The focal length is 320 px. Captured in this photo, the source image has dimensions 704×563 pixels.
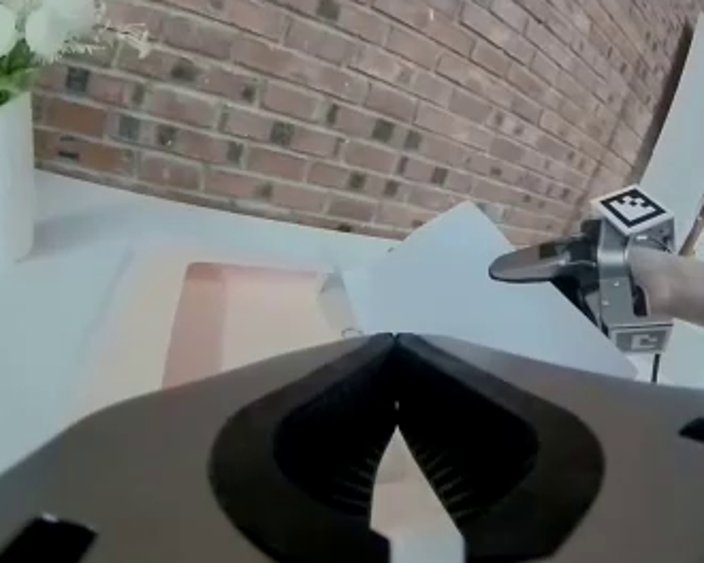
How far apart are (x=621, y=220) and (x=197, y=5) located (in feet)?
2.120

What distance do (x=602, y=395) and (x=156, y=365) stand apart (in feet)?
0.934

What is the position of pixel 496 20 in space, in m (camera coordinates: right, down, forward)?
(0.307, -0.547, 0.491)

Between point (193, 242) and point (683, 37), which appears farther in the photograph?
point (683, 37)

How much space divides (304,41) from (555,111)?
2.334 feet

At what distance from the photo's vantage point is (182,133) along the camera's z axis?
1.607 feet

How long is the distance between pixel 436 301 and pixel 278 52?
0.466m

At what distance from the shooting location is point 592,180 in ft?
3.055

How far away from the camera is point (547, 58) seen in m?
0.582

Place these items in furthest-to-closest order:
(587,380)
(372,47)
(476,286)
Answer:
(372,47) → (476,286) → (587,380)

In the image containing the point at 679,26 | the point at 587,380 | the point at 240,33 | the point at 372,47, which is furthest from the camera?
the point at 679,26

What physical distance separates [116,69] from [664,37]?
169.4cm

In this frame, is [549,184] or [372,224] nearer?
[372,224]

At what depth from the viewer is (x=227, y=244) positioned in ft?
1.701

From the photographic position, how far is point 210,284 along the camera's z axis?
398 millimetres

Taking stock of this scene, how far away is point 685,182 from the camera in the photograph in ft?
2.626

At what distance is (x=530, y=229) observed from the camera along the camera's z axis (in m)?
0.952

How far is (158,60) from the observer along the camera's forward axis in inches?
15.86

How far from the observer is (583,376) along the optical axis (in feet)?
0.225

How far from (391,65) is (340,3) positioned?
15.3cm

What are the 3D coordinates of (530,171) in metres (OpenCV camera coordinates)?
(0.512, -0.293, 0.798)

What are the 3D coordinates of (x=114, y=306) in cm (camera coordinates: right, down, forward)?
(-22.8, 3.6, 29.2)

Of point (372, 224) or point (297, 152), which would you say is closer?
point (297, 152)
